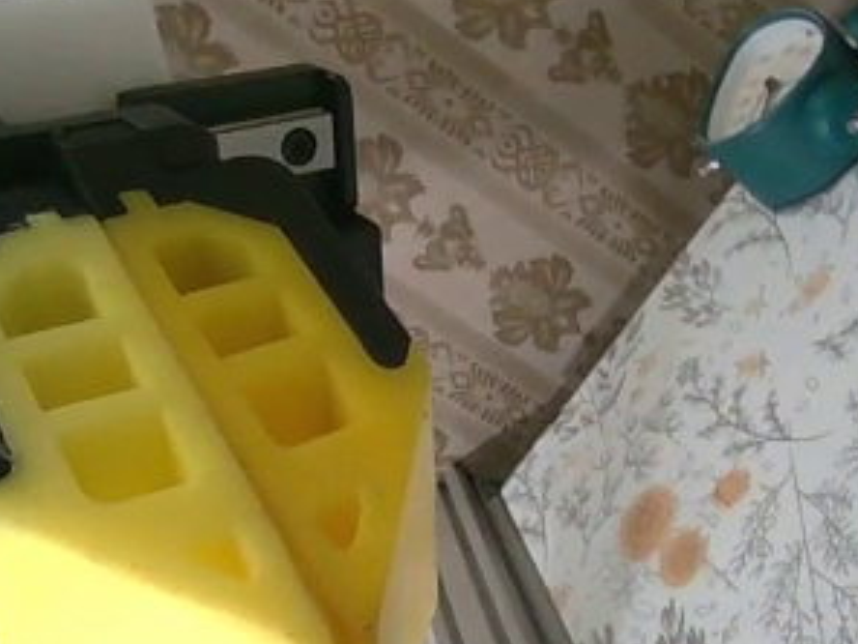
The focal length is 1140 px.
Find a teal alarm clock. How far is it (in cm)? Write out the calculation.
Position in the image: (801, 102)
Opposite edges: (754, 198), (846, 13)
Size in the image = √((846 − 754)² + (198 − 13)²) = 207 px
True size ≈ 9.6 cm
Depth = focal length × true size / size in the image = 1140 × 9.6 / 207 = 52.9 cm
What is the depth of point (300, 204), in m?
0.139
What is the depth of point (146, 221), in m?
0.131
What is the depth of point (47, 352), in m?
0.114
